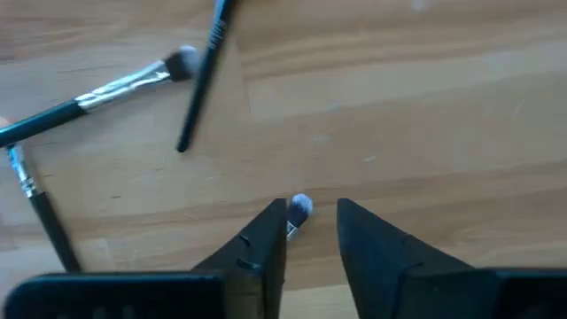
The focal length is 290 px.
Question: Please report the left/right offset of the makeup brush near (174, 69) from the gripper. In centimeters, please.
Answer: Left by 5.9 cm.

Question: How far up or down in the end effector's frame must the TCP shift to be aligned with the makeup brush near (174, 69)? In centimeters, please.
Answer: Up by 4.9 cm.

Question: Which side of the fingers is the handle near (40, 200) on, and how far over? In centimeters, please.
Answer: Left by 13.3 cm.

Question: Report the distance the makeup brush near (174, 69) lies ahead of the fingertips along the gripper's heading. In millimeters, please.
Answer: About 30 mm.

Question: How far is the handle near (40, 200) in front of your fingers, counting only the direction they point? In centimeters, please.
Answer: About 2.9 cm.

